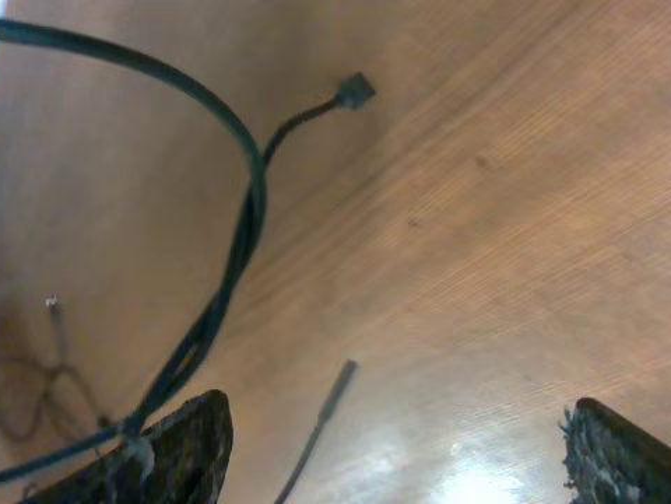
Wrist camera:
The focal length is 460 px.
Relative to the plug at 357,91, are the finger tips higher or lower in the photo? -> lower
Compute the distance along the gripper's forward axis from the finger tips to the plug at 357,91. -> 24.1 centimeters
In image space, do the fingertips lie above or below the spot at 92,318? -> below
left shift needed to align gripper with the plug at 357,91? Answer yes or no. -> yes
